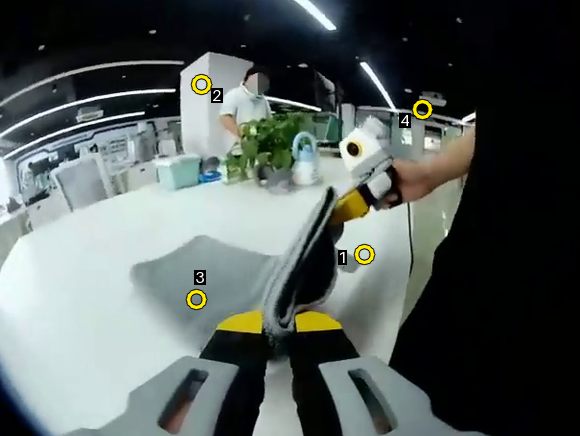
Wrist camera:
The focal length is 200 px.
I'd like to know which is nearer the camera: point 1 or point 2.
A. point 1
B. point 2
A. point 1

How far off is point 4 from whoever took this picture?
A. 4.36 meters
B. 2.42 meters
A. 4.36 meters

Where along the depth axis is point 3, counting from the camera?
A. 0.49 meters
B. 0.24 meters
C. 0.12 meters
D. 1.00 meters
B. 0.24 meters

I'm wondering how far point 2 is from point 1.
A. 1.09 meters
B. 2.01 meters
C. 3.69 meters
C. 3.69 meters

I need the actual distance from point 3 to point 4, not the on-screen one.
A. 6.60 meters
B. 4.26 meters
A. 6.60 meters

